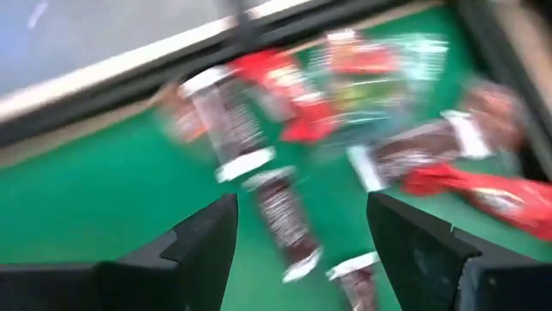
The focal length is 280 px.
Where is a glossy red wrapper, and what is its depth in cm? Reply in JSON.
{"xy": [267, 67], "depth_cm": 18.4}
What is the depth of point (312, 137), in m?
0.18
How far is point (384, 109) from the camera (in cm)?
18.6
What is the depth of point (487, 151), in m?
0.17
